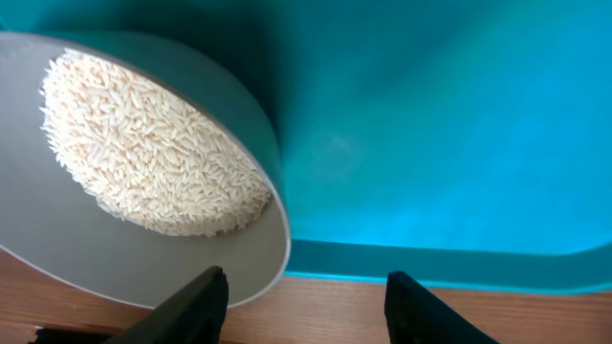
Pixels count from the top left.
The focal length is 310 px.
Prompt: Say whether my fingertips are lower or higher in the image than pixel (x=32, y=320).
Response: higher

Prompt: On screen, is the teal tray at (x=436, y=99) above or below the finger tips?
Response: above

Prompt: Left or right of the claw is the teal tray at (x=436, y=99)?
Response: right

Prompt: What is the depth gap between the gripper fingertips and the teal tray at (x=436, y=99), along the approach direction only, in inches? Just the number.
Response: 2.0

